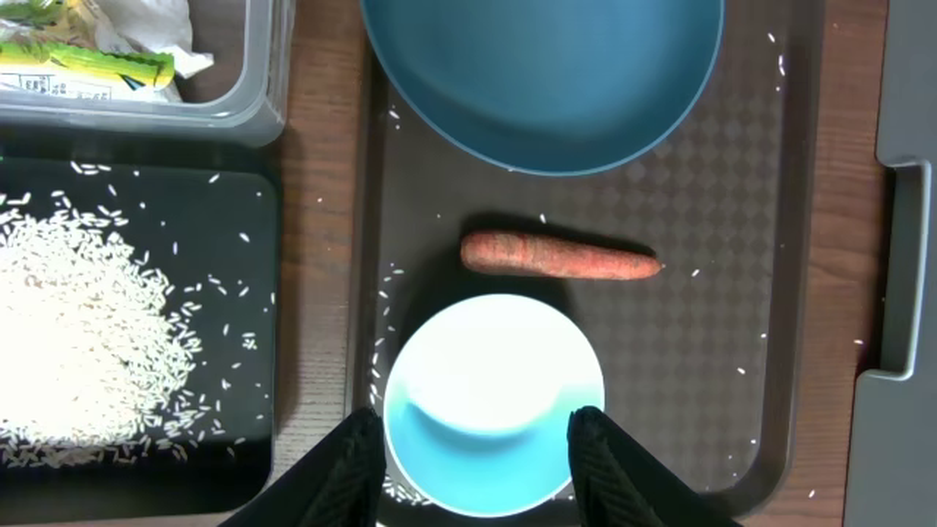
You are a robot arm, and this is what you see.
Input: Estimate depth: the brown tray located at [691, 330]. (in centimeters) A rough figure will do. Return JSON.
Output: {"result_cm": 32}
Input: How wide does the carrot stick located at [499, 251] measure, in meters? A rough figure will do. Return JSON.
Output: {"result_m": 0.02}
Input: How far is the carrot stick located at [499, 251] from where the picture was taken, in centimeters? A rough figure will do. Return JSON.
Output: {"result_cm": 27}
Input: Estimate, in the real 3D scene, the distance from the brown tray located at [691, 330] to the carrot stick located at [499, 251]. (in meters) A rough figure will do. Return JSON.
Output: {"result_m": 0.15}
